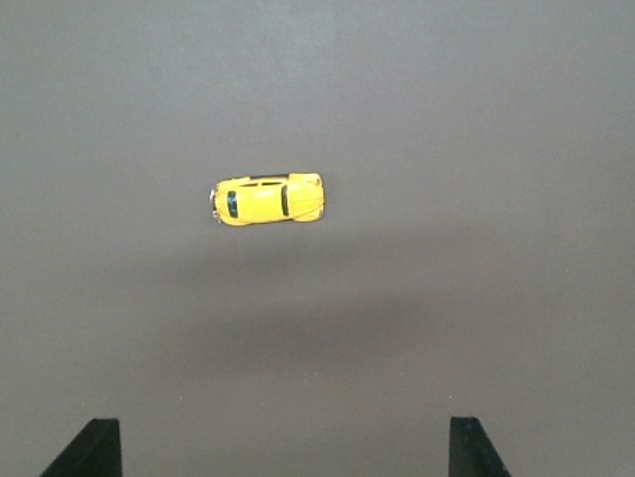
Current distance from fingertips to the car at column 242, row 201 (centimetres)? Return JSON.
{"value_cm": 38.2}
